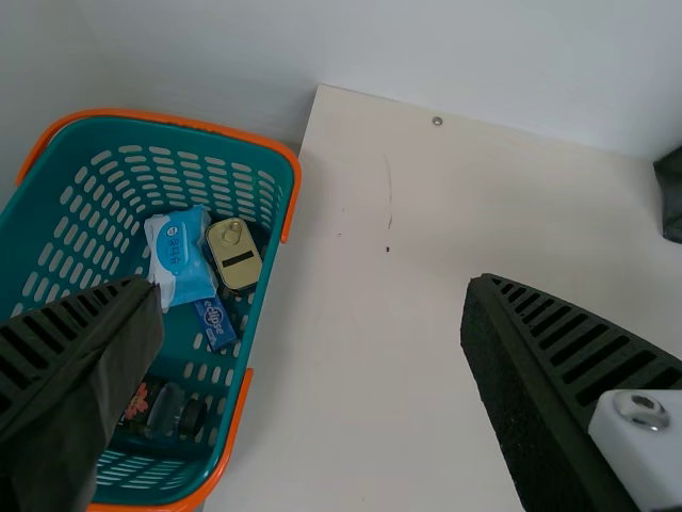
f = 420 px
estimated 3D distance, the spot at pixel (344, 442) to the gold tin located at (236, 255) (cm): 27.9
further back: the spot at pixel (226, 421) or the gold tin located at (236, 255): gold tin located at (236, 255)
the spot at pixel (402, 310)–the spot at pixel (609, 127) distance (cm): 38.3
the spot at pixel (402, 310) compared to the spot at pixel (609, 127), nearer: spot at pixel (402, 310)
the spot at pixel (344, 442) depth estimate (cm): 40.0
viewer distance to the spot at pixel (37, 27) (cm): 49.4
Euclidean the spot at pixel (677, 332)–the spot at pixel (37, 27) (cm): 84.4
